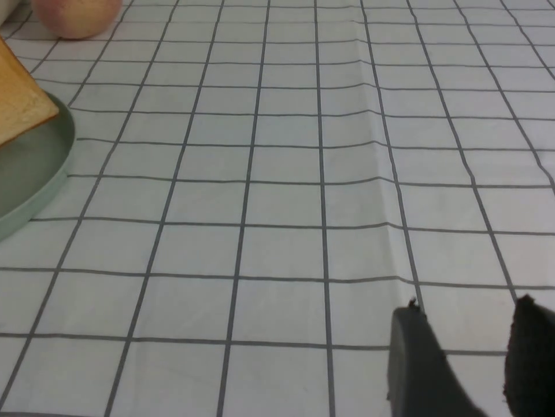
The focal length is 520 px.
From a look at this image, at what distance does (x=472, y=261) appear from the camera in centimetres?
29.1

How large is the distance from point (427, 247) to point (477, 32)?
0.904 feet

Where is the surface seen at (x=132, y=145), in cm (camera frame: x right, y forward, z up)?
(-10.3, 37.0, 4.4)

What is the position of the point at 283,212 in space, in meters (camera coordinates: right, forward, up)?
(0.004, 0.322, -0.002)

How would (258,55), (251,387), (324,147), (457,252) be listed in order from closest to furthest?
1. (251,387)
2. (457,252)
3. (324,147)
4. (258,55)

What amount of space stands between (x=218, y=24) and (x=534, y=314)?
1.523 ft

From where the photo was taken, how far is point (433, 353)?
9.2 centimetres

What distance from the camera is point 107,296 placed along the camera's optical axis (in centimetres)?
27.7

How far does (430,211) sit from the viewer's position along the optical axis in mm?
321

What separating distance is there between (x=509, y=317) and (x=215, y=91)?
10.69 inches

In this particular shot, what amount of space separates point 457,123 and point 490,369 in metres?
0.198

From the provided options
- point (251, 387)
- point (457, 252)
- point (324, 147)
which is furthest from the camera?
point (324, 147)

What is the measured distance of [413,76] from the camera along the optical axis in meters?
0.433

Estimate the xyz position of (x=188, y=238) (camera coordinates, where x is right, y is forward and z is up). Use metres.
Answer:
(-0.052, 0.306, -0.018)

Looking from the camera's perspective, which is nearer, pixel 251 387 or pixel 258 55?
pixel 251 387

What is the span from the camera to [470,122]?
15.18 inches

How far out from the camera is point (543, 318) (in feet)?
0.331

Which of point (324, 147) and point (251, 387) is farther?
point (324, 147)

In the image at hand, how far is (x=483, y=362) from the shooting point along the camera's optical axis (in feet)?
0.810

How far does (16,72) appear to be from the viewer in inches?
12.73

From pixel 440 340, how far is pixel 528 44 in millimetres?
326

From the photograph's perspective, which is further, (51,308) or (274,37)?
(274,37)

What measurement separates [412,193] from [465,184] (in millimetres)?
35
